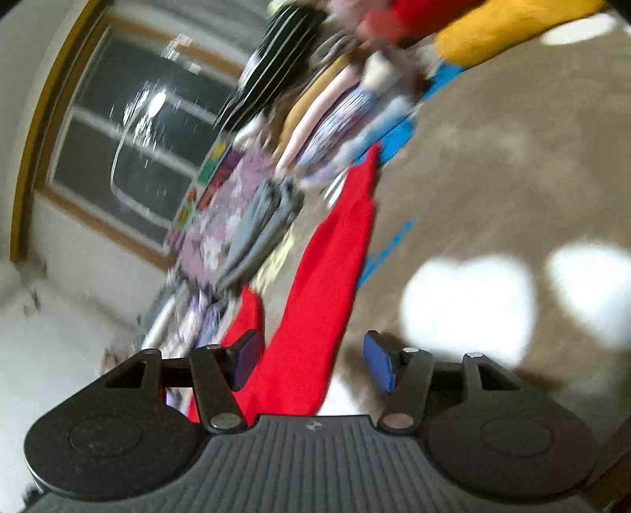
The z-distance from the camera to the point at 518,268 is 0.096 m.
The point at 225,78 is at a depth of 1.505 m.
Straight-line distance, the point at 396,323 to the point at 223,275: 0.445 m.
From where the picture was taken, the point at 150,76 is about 1.401 m away.
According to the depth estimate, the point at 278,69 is 0.264 m from the camera.
